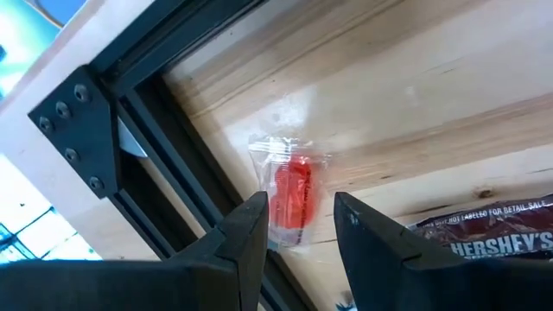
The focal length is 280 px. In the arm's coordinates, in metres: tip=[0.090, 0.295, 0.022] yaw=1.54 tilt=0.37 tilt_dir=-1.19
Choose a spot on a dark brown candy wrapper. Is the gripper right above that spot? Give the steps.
Dark brown candy wrapper: at (488, 238)
Going straight down, the gripper lands at: (323, 164)
Offset right in the picture ≈ 0.072 m
Offset up in the picture ≈ -0.015 m
Picture right, in the arm's axes = (cos(yaw), sin(yaw)) = (cos(1.54), sin(1.54)) = (0.031, 1.000)
Picture up, in the arm's axes = (-sin(yaw), cos(yaw)) = (-1.000, 0.031)
Move = offset right · picture right + offset up · picture up = 0.072 · (0.031, 1.000) + (-0.015) · (-1.000, 0.031) = (0.017, 0.072) m
Goal = tip + move = (0.090, 0.295) + (0.017, 0.072) = (0.107, 0.367) m
Length of the move = √(0.017² + 0.072²) = 0.074 m
Lined up (within 0.02 m)? 0.074 ≥ 0.02, so no
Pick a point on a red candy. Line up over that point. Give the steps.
Red candy: at (292, 198)
Going straight down, the gripper lands at: (323, 164)
Offset right in the picture ≈ -0.013 m
Offset up in the picture ≈ -0.018 m
Picture right, in the arm's axes = (cos(yaw), sin(yaw)) = (cos(1.54), sin(1.54)) = (0.031, 1.000)
Picture up, in the arm's axes = (-sin(yaw), cos(yaw)) = (-1.000, 0.031)
Move = offset right · picture right + offset up · picture up = -0.013 · (0.031, 1.000) + (-0.018) · (-1.000, 0.031) = (0.018, -0.014) m
Goal = tip + move = (0.090, 0.295) + (0.018, -0.014) = (0.108, 0.281) m
Length of the move = √(0.018² + (-0.014)²) = 0.023 m
Lined up to begin with (within 0.02 m)? 0.023 ≥ 0.02, so no
